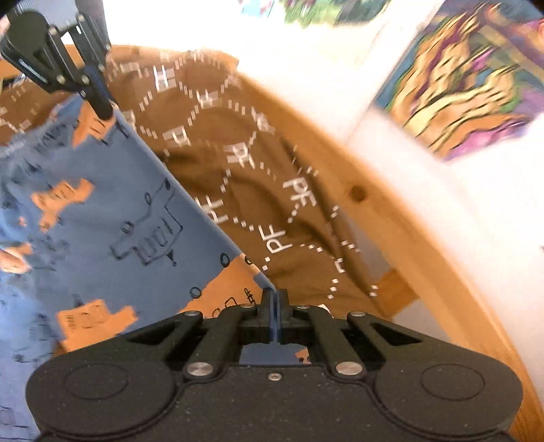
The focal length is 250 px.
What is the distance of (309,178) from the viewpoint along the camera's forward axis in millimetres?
300

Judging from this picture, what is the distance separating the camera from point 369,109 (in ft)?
1.033

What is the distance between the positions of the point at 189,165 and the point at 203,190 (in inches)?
1.32

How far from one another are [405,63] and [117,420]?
410 mm

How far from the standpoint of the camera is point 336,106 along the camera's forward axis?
353 millimetres

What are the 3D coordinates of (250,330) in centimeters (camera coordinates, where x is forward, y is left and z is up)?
(8.8, 1.0, -3.4)

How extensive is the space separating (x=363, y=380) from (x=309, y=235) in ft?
0.742

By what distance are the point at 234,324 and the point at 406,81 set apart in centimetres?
35.3

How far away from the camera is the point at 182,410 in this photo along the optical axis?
0.043m

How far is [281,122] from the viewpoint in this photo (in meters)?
0.332

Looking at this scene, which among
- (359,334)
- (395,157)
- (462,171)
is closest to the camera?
(359,334)

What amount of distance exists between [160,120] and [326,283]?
266 millimetres

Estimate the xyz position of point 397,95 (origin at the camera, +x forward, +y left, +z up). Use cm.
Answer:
(28.0, -15.9, 19.1)

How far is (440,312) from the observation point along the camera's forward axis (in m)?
0.214

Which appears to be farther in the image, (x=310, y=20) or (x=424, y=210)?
(x=310, y=20)

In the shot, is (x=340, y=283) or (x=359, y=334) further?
(x=340, y=283)

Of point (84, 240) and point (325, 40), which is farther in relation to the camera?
point (325, 40)

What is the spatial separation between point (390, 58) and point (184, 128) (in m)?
0.295

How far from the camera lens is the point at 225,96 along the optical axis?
29.7 cm

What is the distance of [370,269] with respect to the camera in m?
0.268

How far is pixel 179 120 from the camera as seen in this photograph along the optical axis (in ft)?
0.880

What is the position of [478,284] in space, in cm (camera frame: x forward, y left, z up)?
(23.5, -23.9, -5.7)

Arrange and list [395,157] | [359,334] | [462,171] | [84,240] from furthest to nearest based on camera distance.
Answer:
1. [395,157]
2. [462,171]
3. [84,240]
4. [359,334]
